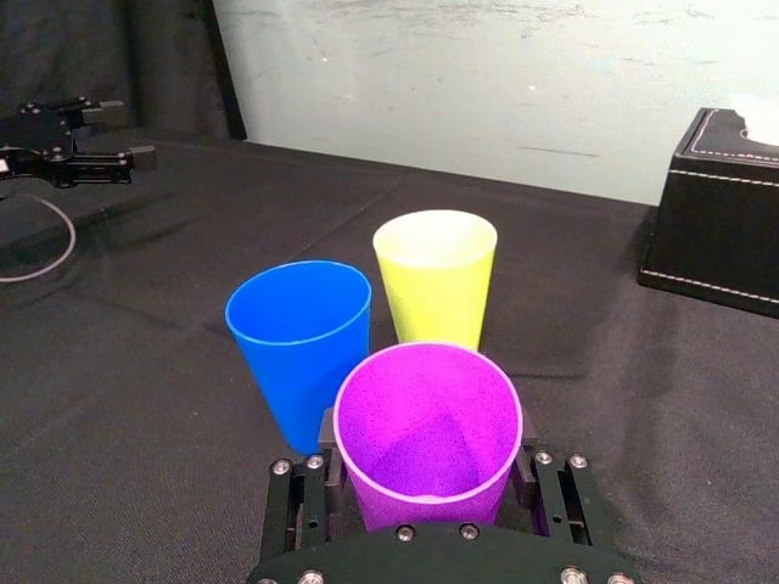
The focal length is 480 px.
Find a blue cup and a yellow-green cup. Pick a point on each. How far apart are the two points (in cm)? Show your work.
Blue cup: pixel (301, 342), depth ≈ 18.3 cm
Yellow-green cup: pixel (433, 278), depth ≈ 22.4 cm
Offset in the image plane ≈ 6.0 cm
Depth offset = 22.4 − 18.3 = 4.1 cm
Distance = √(offset in the image plane² + depth offset²) = √(6.0² + 4.1²) = 7.3 cm
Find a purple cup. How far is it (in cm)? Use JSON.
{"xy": [426, 426], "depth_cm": 19.2}
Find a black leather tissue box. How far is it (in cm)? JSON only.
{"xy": [718, 213], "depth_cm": 29.0}
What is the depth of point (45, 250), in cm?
44.7
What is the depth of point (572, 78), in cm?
66.5
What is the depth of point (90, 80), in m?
0.755
